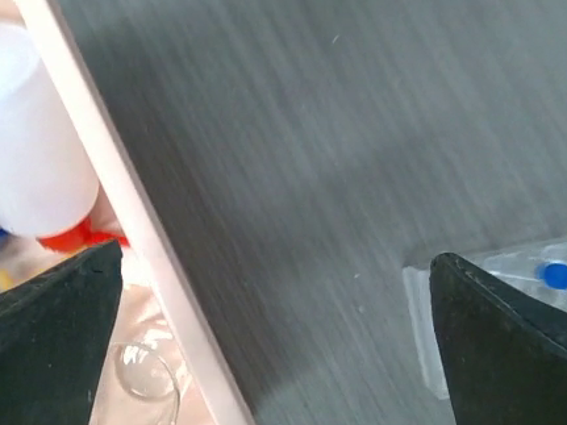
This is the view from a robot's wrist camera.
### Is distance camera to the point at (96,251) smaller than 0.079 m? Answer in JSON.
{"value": false}

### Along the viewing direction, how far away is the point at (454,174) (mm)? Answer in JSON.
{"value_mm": 367}

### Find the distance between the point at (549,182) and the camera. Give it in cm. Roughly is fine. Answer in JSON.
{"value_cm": 37}

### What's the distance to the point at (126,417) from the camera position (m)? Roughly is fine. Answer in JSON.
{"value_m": 0.36}

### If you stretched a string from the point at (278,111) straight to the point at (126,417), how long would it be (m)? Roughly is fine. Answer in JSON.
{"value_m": 0.22}

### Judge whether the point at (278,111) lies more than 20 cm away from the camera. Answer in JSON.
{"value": true}

